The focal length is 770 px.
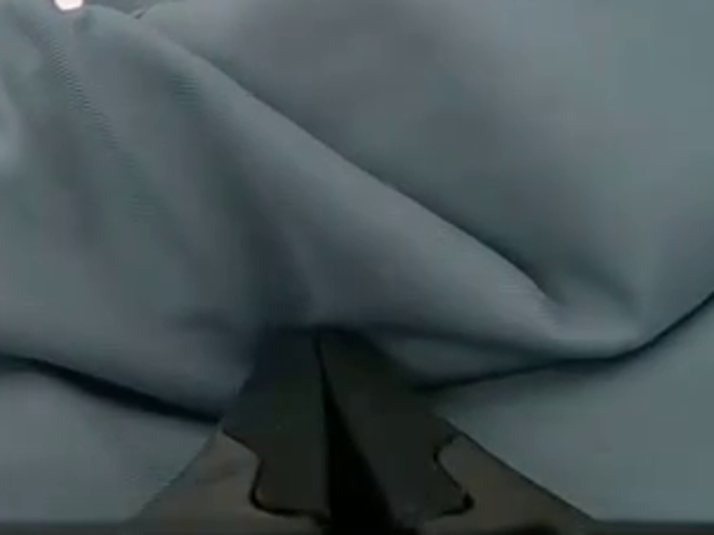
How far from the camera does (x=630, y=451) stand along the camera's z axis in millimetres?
117

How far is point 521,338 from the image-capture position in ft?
0.371

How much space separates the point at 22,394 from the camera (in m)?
0.107

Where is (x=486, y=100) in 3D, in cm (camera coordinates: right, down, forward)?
(1.9, -2.5, 11.9)

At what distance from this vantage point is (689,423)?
0.392 ft

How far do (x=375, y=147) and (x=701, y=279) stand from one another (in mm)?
53

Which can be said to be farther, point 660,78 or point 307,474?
point 660,78

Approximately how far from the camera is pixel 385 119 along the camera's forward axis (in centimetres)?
11.9

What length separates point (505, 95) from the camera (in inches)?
4.68

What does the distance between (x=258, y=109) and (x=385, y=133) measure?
21mm

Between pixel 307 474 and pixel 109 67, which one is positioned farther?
pixel 109 67

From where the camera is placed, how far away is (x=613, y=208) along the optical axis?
0.389 feet

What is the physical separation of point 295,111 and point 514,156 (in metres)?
0.034

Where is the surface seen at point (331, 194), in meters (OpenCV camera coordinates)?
(-0.004, -0.010, 0.108)

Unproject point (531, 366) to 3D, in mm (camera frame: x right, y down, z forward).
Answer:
(25, 15, 118)

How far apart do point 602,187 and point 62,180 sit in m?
0.080

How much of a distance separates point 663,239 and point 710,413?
2.6 cm

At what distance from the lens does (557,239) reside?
11.9cm

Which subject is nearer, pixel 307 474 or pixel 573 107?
pixel 307 474

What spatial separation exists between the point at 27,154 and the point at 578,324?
8.6 cm

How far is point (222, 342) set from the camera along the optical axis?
0.367 ft
